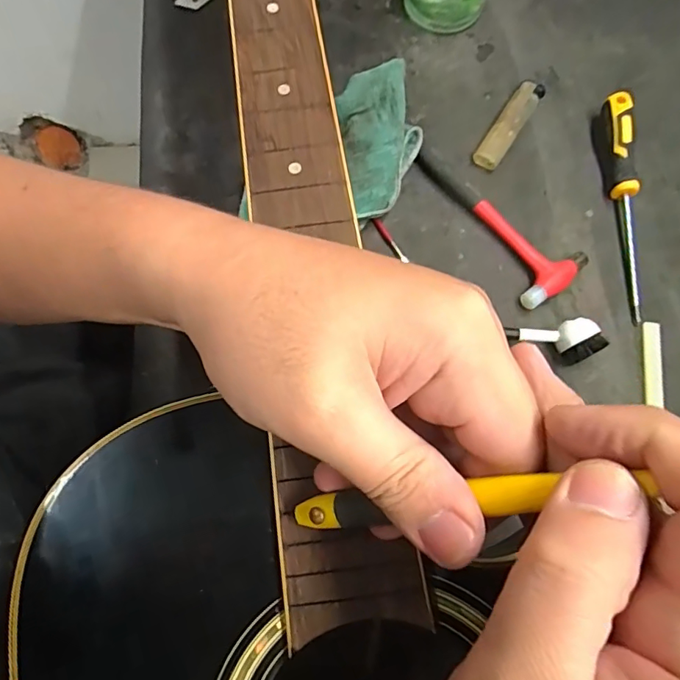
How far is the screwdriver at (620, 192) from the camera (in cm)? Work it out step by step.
Edges: (616, 90), (634, 323)
True size parallel to the image plane ≈ 16.8 cm
Size in pixels = sqrt((634 - 616)^2 + (323 - 90)^2) = 234 px
Focal length ≈ 490 px
Depth = focal length * true size / size in pixels = 490 * 16.8 / 234 = 35.2 cm
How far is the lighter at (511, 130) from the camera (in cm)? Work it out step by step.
Edges: (537, 83), (480, 167)
True size parallel to the image plane ≈ 7.8 cm
Size in pixels = sqrt((537 - 480)^2 + (167 - 83)^2) = 102 px
Depth = focal length * true size / size in pixels = 490 * 7.8 / 102 = 37.5 cm
